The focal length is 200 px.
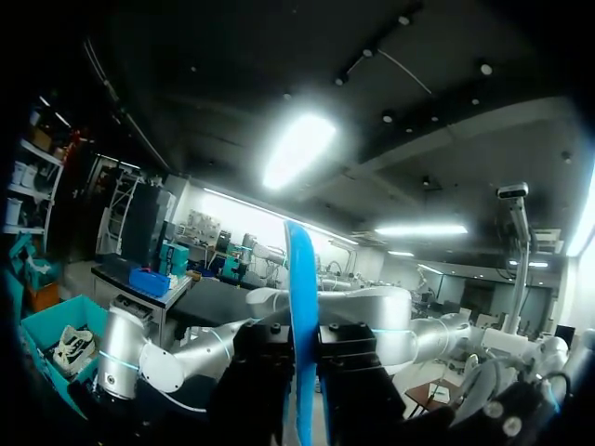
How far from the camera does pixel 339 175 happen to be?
2507 millimetres

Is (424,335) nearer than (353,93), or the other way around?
(424,335)

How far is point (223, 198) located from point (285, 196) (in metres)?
1.365

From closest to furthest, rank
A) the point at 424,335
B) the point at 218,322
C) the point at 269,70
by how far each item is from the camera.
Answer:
the point at 424,335 < the point at 218,322 < the point at 269,70

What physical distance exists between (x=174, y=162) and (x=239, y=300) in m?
3.374

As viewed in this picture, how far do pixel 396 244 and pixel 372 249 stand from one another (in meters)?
0.625

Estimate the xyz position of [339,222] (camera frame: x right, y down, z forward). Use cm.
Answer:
(78.6, -13.1, 425.8)

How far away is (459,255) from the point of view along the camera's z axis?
391.7 centimetres

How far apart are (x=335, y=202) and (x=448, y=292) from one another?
13.641 feet

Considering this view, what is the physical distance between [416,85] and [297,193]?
2.744 meters

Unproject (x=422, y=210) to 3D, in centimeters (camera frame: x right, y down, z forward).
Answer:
(192.6, -29.3, 276.5)

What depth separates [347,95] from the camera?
131.9 centimetres

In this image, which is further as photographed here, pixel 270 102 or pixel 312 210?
pixel 312 210

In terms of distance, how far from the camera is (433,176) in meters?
1.925

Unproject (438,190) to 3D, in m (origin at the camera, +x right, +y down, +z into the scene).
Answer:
(1.783, -0.511, 2.126)

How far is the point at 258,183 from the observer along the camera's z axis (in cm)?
357.1

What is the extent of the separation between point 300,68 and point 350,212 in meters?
3.049

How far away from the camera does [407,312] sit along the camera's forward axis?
1.053 ft

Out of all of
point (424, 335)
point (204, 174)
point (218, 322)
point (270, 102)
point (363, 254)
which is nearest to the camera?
point (424, 335)

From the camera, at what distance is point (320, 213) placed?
4.166m

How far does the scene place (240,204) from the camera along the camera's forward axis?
4007 mm

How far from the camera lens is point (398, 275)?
4523mm

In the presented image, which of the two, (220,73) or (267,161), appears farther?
(267,161)
